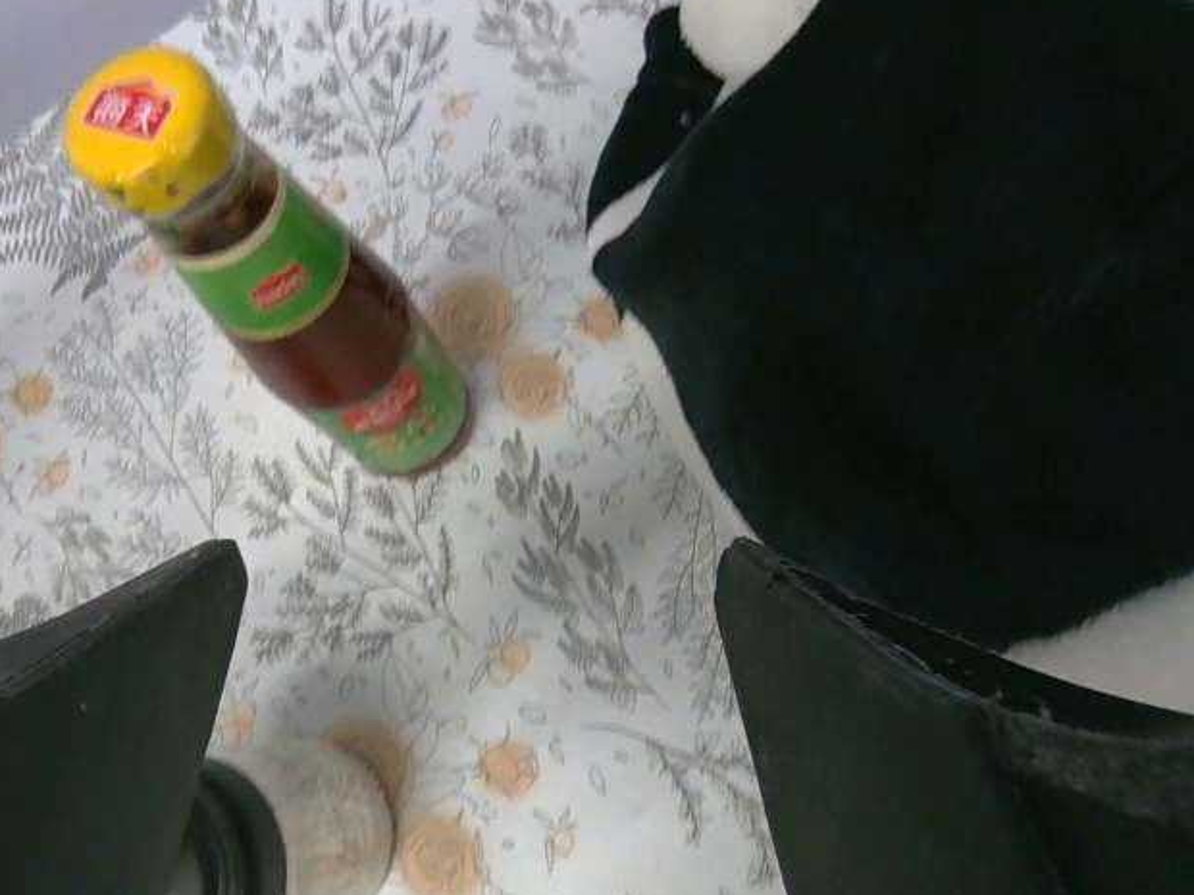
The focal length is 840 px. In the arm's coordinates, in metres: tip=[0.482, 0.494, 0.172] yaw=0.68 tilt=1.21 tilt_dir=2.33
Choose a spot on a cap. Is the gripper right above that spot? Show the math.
Cap: at (151, 129)
Where the gripper would land: (574, 644)
Gap right in the image ≈ -0.056 m
Gap up in the image ≈ 0.079 m
Image right, in the arm's axes = (cos(yaw), sin(yaw)) = (cos(0.68), sin(0.68)) = (0.778, 0.629)
Image up, in the arm's axes = (-sin(yaw), cos(yaw)) = (-0.629, 0.778)
Move = gap right × image right + gap up × image up = -0.056 × (0.778, 0.629) + 0.079 × (-0.629, 0.778) = (-0.093, 0.026) m
Goal = tip + move = (0.482, 0.494) + (-0.093, 0.026) = (0.389, 0.520) m
Length of the move = √((-0.093)² + 0.026²) = 0.097 m
Lined up (within 0.02 m)? 0.097 ≥ 0.02, so no
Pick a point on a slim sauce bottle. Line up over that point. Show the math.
Slim sauce bottle: at (311, 306)
Where the gripper would land: (574, 644)
Gap right in the image ≈ -0.049 m
Gap up in the image ≈ 0.072 m
Image right, in the arm's axes = (cos(yaw), sin(yaw)) = (cos(0.68), sin(0.68)) = (0.778, 0.629)
Image up, in the arm's axes = (-sin(yaw), cos(yaw)) = (-0.629, 0.778)
Move = gap right × image right + gap up × image up = -0.049 × (0.778, 0.629) + 0.072 × (-0.629, 0.778) = (-0.083, 0.025) m
Goal = tip + move = (0.482, 0.494) + (-0.083, 0.025) = (0.399, 0.519) m
Length of the move = √((-0.083)² + 0.025²) = 0.087 m
Lined up already (within 0.02 m)? 0.087 ≥ 0.02, so no
